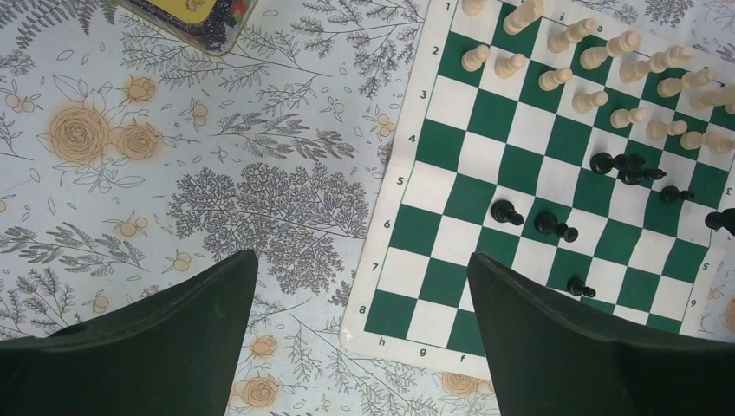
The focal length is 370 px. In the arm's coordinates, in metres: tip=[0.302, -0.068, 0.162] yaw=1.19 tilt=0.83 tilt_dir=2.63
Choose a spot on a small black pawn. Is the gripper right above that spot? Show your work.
Small black pawn: at (577, 288)
Going straight down, the gripper lands at: (339, 224)
Offset right in the image ≈ 0.211 m
Offset up in the image ≈ -0.058 m
Image right, in the arm's axes = (cos(yaw), sin(yaw)) = (cos(1.19), sin(1.19)) = (0.372, 0.928)
Image up, in the arm's axes = (-sin(yaw), cos(yaw)) = (-0.928, 0.372)
Move = offset right × image right + offset up × image up = 0.211 × (0.372, 0.928) + (-0.058) × (-0.928, 0.372) = (0.132, 0.174) m
New position = tip + move = (0.302, -0.068) + (0.132, 0.174) = (0.434, 0.106) m
Length of the move = √(0.132² + 0.174²) = 0.218 m
Lined up (within 0.02 m)? 0.218 ≥ 0.02, so no
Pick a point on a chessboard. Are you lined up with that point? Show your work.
Chessboard: at (496, 142)
Going straight down, the gripper lands at: (339, 224)
Offset right in the image ≈ 0.132 m
Offset up in the image ≈ 0.069 m
Image right, in the arm's axes = (cos(yaw), sin(yaw)) = (cos(1.19), sin(1.19)) = (0.372, 0.928)
Image up, in the arm's axes = (-sin(yaw), cos(yaw)) = (-0.928, 0.372)
Move = offset right × image right + offset up × image up = 0.132 × (0.372, 0.928) + 0.069 × (-0.928, 0.372) = (-0.015, 0.148) m
New position = tip + move = (0.302, -0.068) + (-0.015, 0.148) = (0.287, 0.080) m
Length of the move = √((-0.015)² + 0.148²) = 0.149 m
Lined up (within 0.02 m)? 0.149 ≥ 0.02, so no
